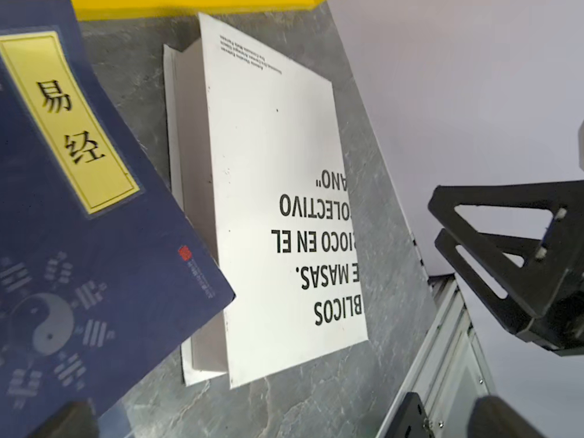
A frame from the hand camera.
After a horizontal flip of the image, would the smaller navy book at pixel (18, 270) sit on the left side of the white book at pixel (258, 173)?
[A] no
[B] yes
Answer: [A] no
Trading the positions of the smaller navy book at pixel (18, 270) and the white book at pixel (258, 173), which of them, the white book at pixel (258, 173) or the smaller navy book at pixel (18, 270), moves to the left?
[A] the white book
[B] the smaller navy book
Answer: [A] the white book
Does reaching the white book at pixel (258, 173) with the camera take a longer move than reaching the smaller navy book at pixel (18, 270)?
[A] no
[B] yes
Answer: [B] yes
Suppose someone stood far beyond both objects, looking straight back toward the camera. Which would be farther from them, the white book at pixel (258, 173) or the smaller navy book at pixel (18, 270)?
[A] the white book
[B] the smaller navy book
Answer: [B] the smaller navy book
